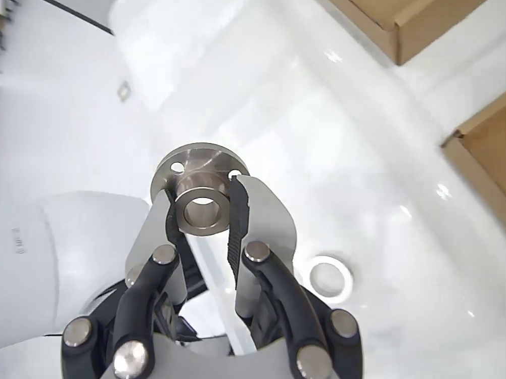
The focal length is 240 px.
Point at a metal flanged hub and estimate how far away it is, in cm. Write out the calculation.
Location: (194, 172)
Opposite edges: (156, 171), (228, 199)
Apparent span = sqrt((228 - 156)^2 + (199 - 171)^2) = 77 px
Physical span ≈ 3.9 cm
Depth = focal length * physical span / apparent span = 240 * 3.9 / 77 = 12.2 cm
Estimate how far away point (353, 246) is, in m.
0.242
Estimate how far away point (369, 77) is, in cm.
23.2
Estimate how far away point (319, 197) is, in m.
0.263
